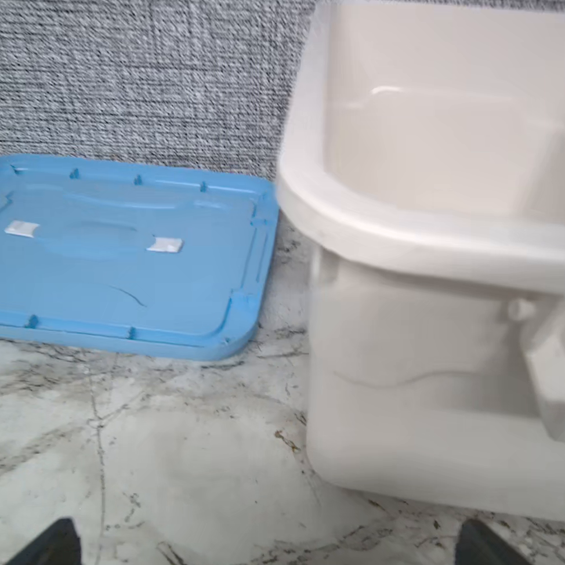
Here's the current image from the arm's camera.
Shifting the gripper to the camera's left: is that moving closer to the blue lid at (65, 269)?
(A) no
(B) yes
B
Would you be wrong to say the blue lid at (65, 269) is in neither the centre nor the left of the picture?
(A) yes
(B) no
A
